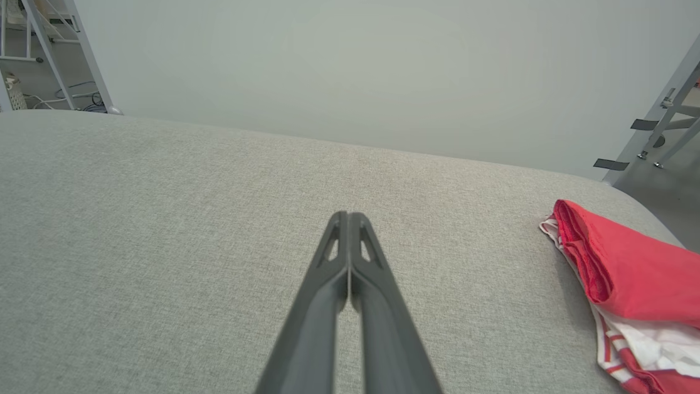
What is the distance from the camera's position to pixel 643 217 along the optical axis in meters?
0.40

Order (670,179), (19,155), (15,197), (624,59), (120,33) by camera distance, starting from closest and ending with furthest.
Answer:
1. (15,197)
2. (19,155)
3. (624,59)
4. (120,33)
5. (670,179)

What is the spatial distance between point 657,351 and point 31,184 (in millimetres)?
591

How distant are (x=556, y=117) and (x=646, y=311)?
0.49m

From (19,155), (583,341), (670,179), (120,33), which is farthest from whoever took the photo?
(670,179)

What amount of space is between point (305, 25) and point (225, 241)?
0.47 meters

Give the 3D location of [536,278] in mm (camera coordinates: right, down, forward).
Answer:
(167, 74, 282)

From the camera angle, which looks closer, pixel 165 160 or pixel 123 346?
pixel 123 346

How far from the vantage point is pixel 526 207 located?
369 millimetres

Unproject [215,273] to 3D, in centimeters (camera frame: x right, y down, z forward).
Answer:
(-11.2, 6.4, 25.0)

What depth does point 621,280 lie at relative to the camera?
0.792 feet

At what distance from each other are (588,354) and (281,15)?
64.9 cm

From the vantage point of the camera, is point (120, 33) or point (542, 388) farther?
point (120, 33)

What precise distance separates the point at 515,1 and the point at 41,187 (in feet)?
2.34

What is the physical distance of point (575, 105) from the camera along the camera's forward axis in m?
0.59

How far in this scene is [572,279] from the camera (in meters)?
0.29

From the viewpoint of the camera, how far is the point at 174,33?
0.62 meters

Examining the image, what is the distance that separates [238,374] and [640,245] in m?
0.37

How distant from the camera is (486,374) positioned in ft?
0.70

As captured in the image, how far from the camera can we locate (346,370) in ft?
0.68

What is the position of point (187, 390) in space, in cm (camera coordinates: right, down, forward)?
(-10.3, 12.3, 18.9)

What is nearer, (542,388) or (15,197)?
(542,388)

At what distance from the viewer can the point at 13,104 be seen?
42.08 inches
